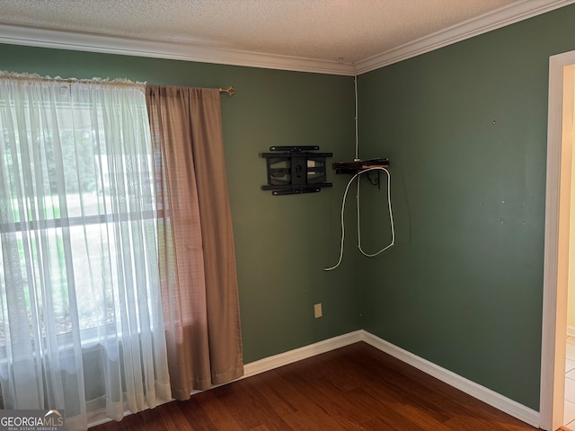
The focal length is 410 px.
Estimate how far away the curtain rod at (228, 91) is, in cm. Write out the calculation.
Endpoints: (219, 92), (236, 90)
True size: about 12.1 cm
Size in the image = sqrt((236 - 219)^2 + (92 - 90)^2) = 17 px
Depth = focal length * true size / size in the image = 410 * 12.1 / 17 = 291.8 cm
